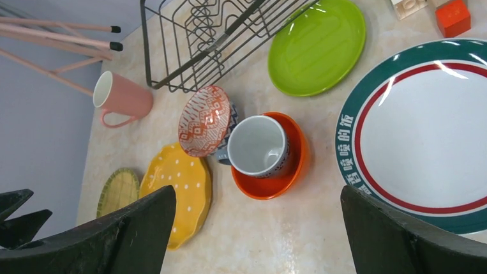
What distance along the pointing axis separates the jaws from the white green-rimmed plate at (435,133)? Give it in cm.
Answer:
11.6
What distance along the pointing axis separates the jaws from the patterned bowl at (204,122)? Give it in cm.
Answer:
27.2
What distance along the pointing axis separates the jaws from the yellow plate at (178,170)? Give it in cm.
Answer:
22.6
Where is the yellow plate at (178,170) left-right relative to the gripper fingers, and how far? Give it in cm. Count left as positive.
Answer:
15.9
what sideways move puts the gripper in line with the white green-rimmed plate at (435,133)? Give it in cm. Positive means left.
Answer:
-18.0
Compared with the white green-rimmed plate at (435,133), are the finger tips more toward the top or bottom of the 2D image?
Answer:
bottom
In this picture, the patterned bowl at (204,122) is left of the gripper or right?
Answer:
left
